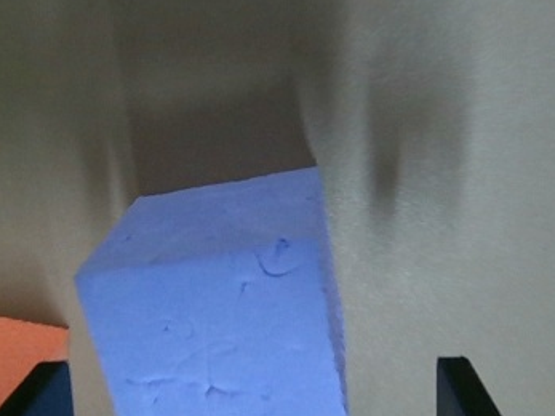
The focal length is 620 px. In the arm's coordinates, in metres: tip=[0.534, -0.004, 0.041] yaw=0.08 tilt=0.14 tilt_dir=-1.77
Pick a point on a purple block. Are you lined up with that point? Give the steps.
Purple block: pixel (208, 295)
Going straight down, the gripper lands at: (255, 367)
Offset right in the picture ≈ -0.010 m
Offset up in the picture ≈ 0.026 m
Picture right, in the arm's axes = (cos(yaw), sin(yaw)) = (cos(0.08), sin(0.08)) = (0.997, 0.080)
Picture up, in the arm's axes = (-sin(yaw), cos(yaw)) = (-0.080, 0.997)
Move = offset right * picture right + offset up * picture up = -0.010 * (0.997, 0.080) + 0.026 * (-0.080, 0.997) = (-0.012, 0.025) m
Goal = tip + move = (0.534, -0.004) + (-0.012, 0.025) = (0.522, 0.021) m
Length of the move = sqrt((-0.012)^2 + 0.025^2) = 0.028 m
Lined up (within 0.02 m)? 0.028 >= 0.02, so no
